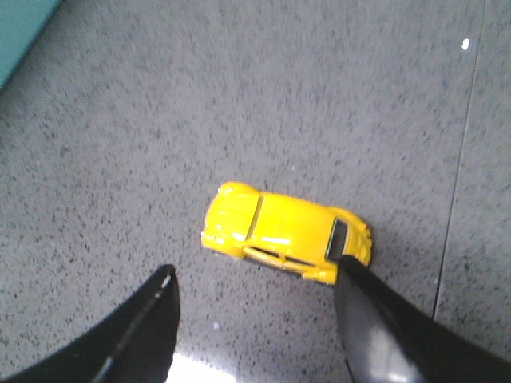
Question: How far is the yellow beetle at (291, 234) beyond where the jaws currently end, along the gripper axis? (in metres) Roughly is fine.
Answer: about 0.10 m

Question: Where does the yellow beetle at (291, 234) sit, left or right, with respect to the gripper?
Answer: right

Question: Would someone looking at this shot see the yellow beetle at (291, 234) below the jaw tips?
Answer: no

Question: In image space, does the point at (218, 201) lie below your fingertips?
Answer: no

